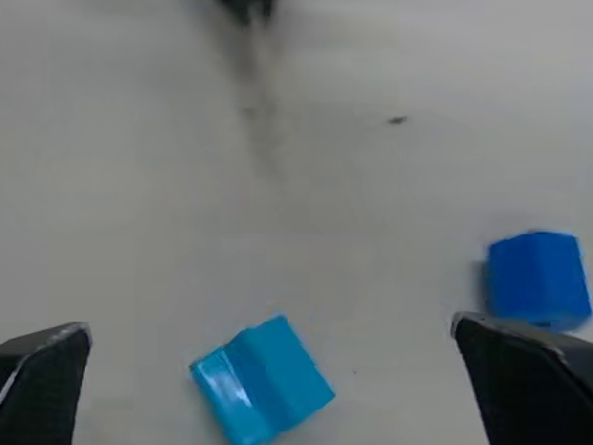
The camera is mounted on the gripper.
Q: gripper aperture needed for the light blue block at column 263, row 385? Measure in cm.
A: roughly 3.2 centimeters
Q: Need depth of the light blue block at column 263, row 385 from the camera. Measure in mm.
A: roughly 154 millimeters
